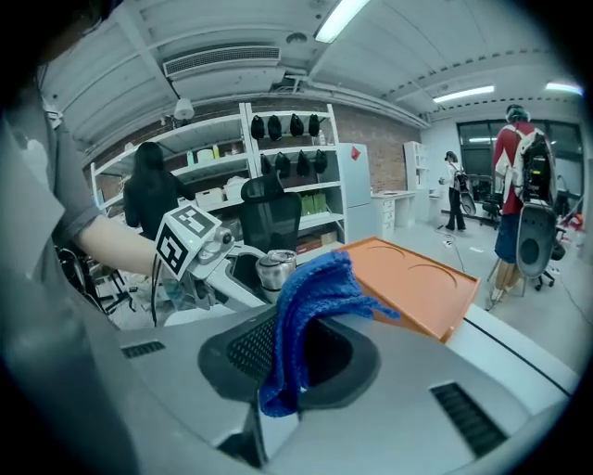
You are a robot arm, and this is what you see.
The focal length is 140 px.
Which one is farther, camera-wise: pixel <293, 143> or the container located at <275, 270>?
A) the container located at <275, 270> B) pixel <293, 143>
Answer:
B
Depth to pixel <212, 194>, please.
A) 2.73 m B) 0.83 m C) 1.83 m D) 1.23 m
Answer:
D
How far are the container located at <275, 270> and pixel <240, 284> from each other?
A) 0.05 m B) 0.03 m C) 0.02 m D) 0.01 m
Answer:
A
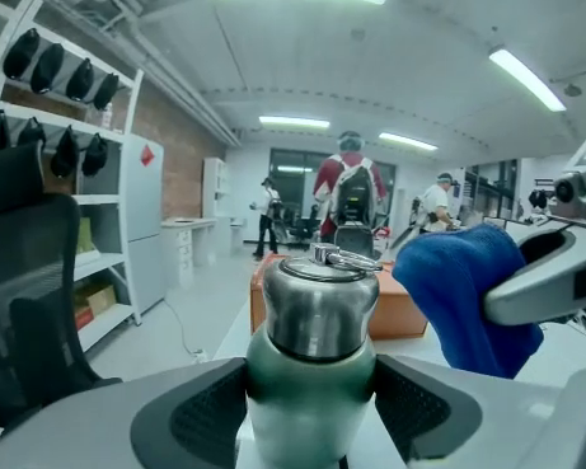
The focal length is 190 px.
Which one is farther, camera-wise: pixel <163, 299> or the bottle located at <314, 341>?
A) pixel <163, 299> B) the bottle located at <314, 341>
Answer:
A
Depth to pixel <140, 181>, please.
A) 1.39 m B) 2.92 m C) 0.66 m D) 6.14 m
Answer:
A
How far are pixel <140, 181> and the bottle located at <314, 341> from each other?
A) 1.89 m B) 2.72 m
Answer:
A
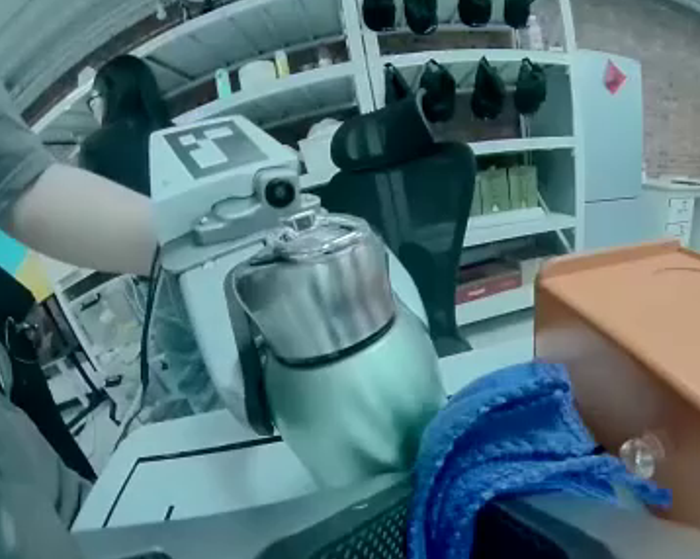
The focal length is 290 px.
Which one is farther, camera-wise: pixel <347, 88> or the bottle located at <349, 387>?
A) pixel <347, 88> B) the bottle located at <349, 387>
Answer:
A
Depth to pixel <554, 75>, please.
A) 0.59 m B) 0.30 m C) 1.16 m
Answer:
C
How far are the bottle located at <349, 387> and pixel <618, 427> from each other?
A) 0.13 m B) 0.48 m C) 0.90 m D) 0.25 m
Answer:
A
